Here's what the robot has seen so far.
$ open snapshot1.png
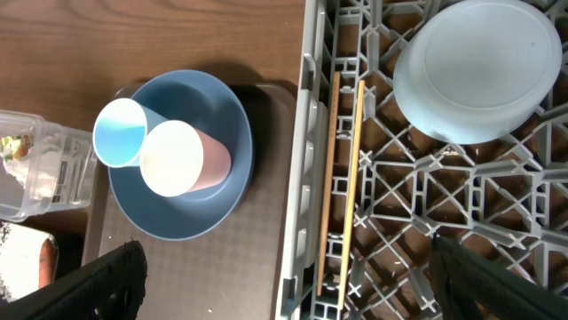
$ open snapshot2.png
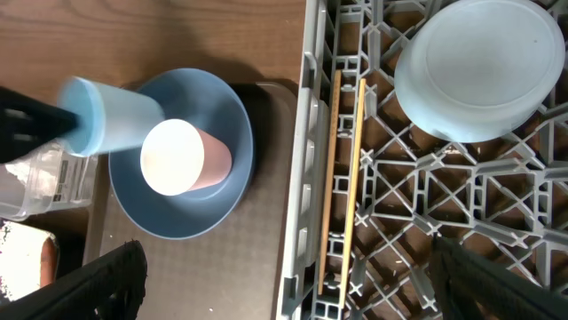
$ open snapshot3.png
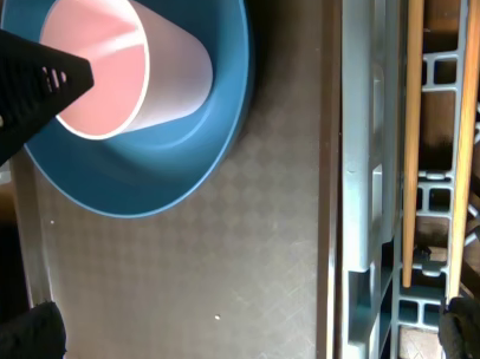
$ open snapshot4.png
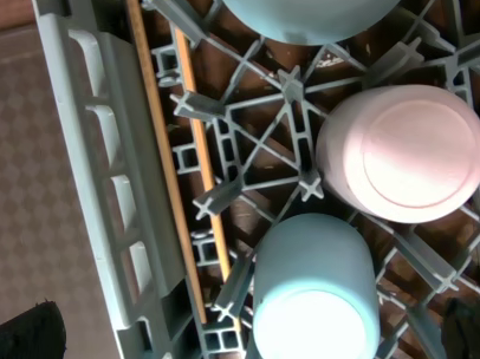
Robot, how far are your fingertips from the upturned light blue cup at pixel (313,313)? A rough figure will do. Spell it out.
Eighty-three millimetres.
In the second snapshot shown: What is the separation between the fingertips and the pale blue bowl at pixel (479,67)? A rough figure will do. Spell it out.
Two hundred twelve millimetres.
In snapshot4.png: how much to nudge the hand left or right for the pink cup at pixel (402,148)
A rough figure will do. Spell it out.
Sixty-three millimetres right.
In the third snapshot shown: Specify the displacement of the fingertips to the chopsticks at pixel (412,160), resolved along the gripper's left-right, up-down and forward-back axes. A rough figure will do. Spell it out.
Eighty-seven millimetres right, three millimetres up, one hundred nineteen millimetres forward.
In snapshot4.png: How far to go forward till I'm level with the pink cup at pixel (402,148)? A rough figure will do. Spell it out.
Seventy-seven millimetres.
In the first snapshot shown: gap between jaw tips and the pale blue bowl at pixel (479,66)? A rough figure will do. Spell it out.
Two hundred fourteen millimetres.
